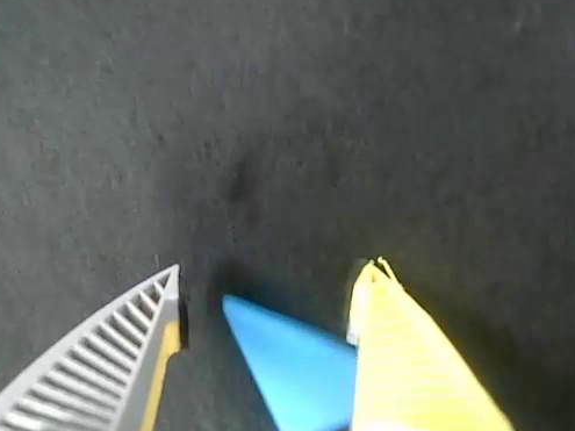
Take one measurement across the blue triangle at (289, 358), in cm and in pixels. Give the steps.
Actual size ≈ 2.0 cm
Edge pixels: (252, 376), (336, 338)
Size in the image = √((336 − 252)² + (376 − 338)²) = 92 px
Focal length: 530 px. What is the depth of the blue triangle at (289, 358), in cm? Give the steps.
Distance = focal length × actual size ÷ size in the image = 530 × 2.0 ÷ 92 = 11.5 cm
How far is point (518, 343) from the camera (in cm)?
11.0
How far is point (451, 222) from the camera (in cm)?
11.1
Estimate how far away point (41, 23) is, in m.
0.126
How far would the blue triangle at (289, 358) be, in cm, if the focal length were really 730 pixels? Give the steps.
Distance = focal length × actual size ÷ size in the image = 730 × 2.0 ÷ 92 = 15.9 cm
